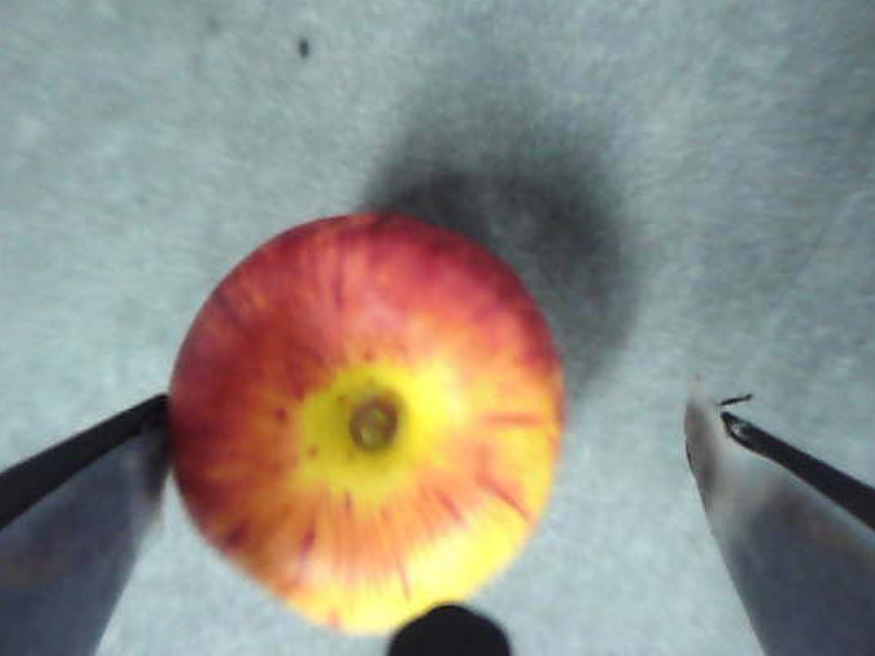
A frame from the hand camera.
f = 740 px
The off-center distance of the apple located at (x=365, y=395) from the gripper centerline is 1.1 cm left.
